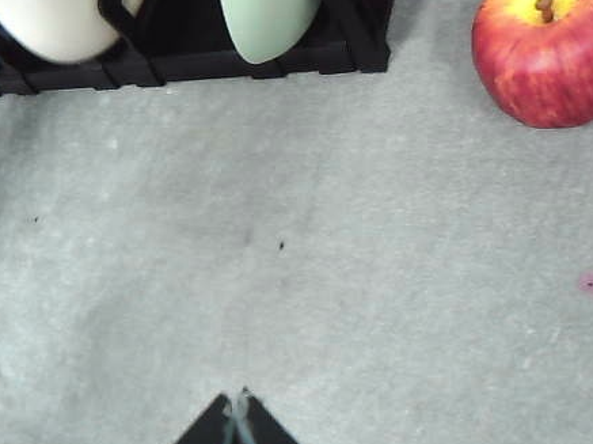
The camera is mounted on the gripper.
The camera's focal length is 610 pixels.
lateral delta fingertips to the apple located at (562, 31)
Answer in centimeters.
right: 13.2
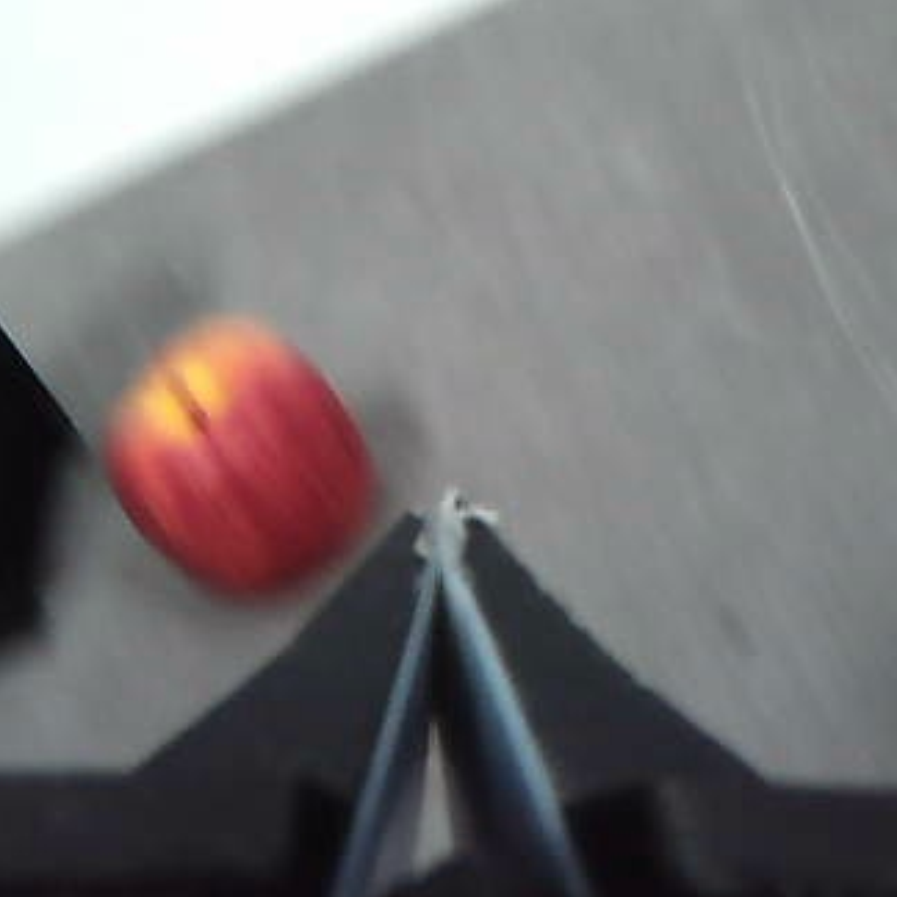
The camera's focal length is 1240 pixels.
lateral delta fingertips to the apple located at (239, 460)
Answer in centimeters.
left: 6.0
